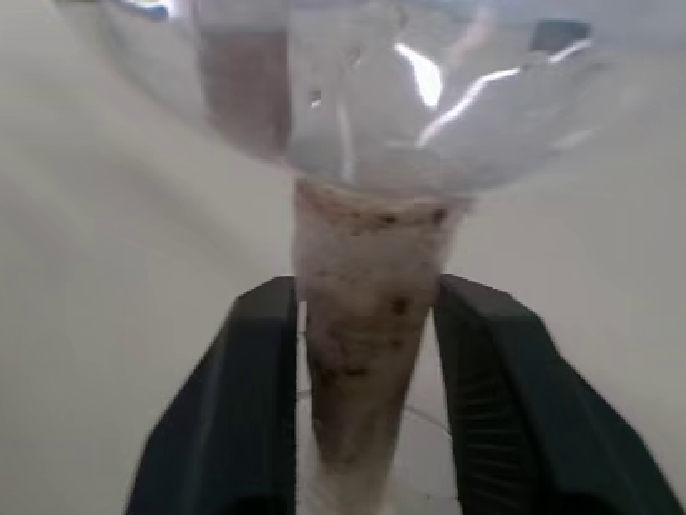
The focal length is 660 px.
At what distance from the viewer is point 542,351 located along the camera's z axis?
7.4cm

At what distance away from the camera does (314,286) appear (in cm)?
8.3

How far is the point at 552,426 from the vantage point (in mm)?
66

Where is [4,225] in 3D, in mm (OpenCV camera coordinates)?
(-99, -9, 186)

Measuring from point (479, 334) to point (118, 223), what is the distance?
138 mm

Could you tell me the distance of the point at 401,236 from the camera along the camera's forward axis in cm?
8.2

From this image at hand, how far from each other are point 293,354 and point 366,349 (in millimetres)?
12

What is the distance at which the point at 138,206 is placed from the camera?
19.4 centimetres

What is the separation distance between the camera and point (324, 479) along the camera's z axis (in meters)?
0.101

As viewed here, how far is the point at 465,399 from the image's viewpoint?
8.2 cm

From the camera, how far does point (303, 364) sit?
0.113m

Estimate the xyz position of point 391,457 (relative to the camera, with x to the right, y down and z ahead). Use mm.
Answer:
(7, 30, 101)

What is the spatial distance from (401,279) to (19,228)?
14.4 cm

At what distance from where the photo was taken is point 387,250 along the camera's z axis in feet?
0.270

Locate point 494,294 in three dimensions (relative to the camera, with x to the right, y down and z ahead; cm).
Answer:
(1.9, 0.5, 8.5)

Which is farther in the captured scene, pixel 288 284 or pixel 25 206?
pixel 25 206

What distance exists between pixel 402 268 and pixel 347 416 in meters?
0.022
